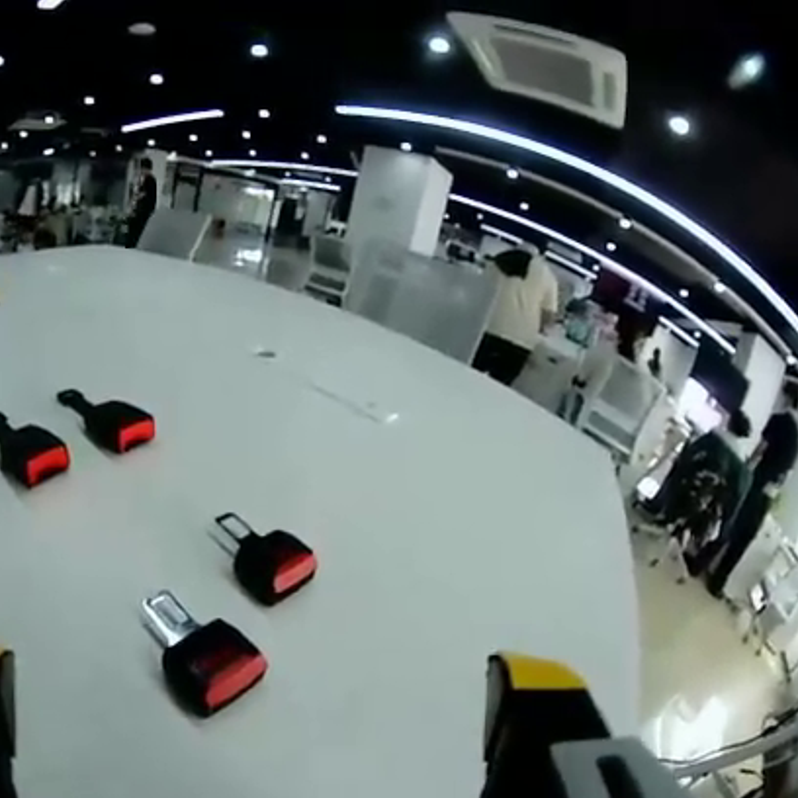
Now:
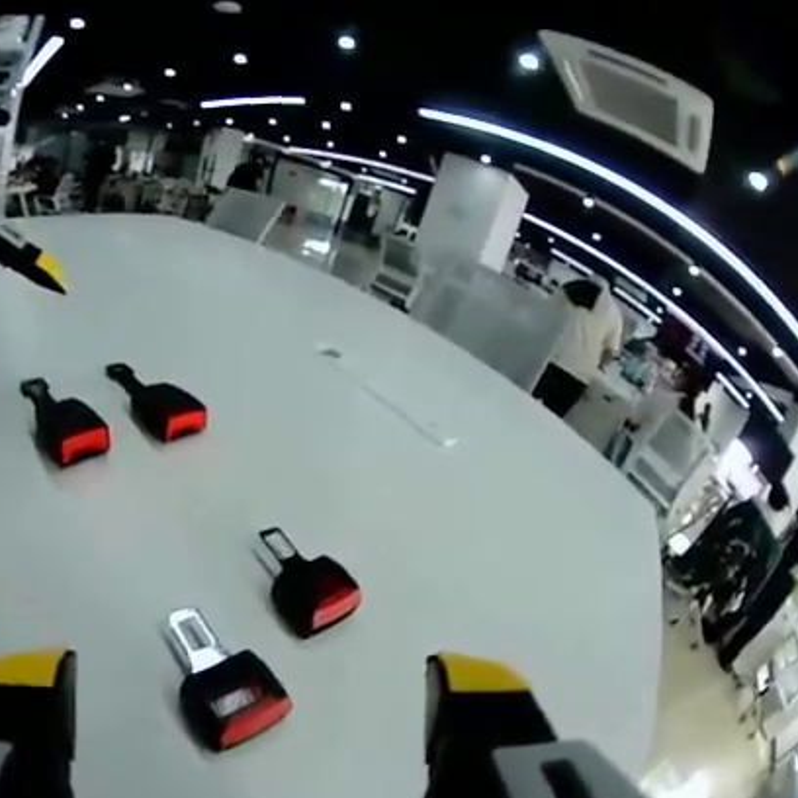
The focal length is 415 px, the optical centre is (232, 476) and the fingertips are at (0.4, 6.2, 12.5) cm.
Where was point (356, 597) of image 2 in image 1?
[312, 561]
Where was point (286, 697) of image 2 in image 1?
[261, 657]
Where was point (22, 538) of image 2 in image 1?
[0, 553]
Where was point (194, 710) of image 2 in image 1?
[178, 680]
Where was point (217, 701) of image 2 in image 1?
[199, 668]
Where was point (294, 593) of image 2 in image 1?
[254, 567]
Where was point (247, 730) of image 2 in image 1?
[230, 692]
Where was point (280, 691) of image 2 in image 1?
[255, 652]
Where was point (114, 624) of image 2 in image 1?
[90, 615]
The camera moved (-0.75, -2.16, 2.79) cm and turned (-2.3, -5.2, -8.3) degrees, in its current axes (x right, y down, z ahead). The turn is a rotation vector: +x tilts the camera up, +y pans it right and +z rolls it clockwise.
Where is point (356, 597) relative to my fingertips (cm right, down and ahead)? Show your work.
In image 1: (312, 561)
Lens distortion: too large to triangulate
Depth ≈ 26.2 cm
Right of the camera ≈ 8.3 cm
Down from the camera ≈ 8.1 cm
From the fingertips = (right, down, depth) − fingertips = (8.3, 8.1, 26.2) − (0.4, 6.2, 12.5) = (7.9, 1.9, 13.7) cm
If I closed now, would that point be between the fingertips? no
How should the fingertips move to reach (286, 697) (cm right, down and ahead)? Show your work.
In image 1: (261, 657)
Lens distortion: too large to triangulate
Depth ≈ 20.0 cm
Right of the camera ≈ 2.9 cm
Down from the camera ≈ 11.9 cm
From the fingertips = (right, down, depth) − fingertips = (2.9, 11.9, 20.0) − (0.4, 6.2, 12.5) = (2.5, 5.7, 7.5) cm
If I closed now, would that point be between the fingertips? no
